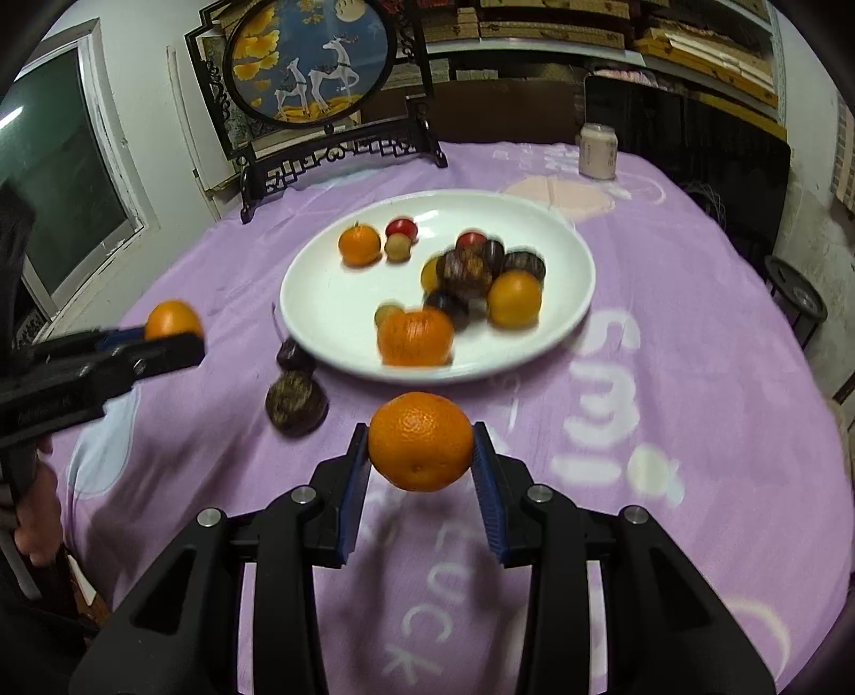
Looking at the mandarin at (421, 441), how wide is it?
3.6cm
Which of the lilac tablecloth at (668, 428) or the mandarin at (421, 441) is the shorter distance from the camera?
the mandarin
